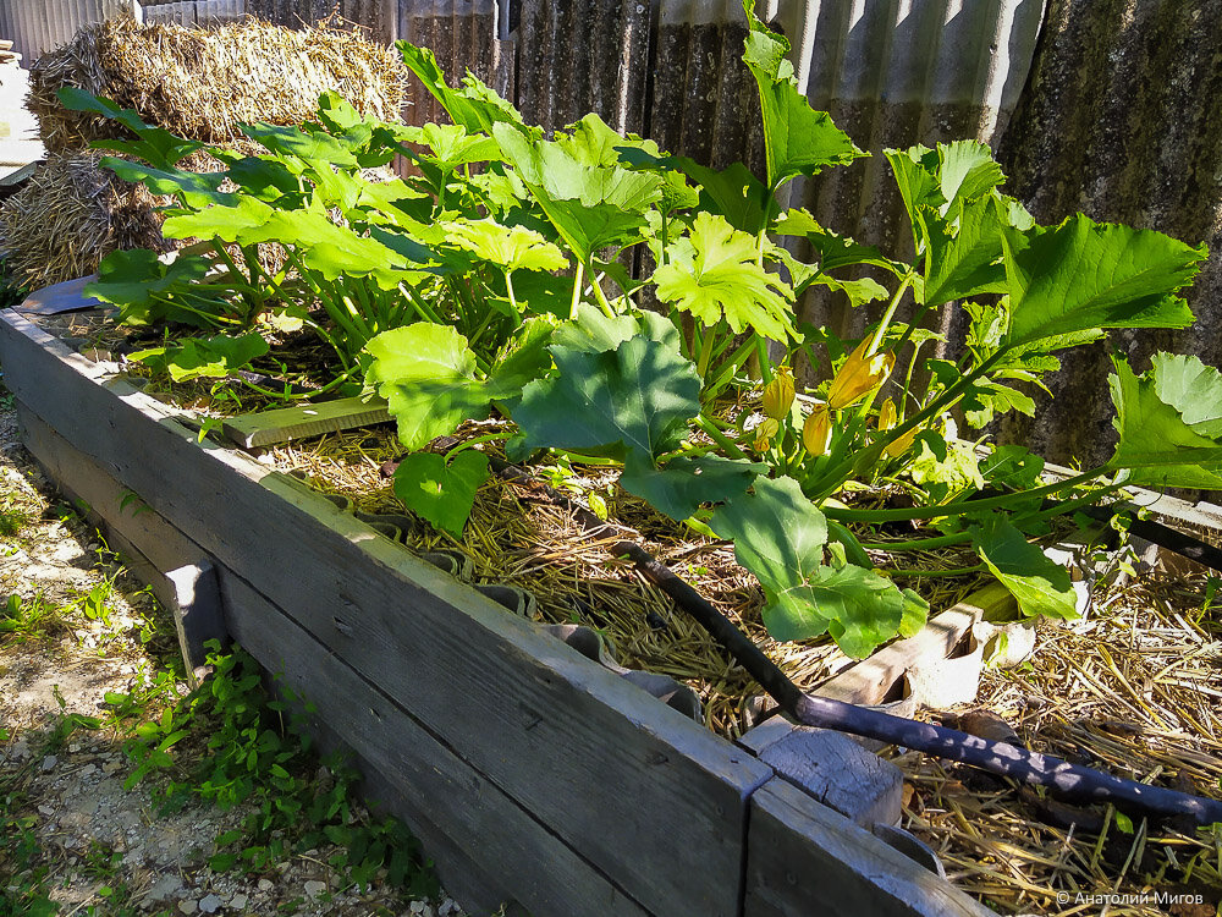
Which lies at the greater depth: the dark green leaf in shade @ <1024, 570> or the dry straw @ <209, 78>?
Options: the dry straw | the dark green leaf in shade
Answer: the dry straw
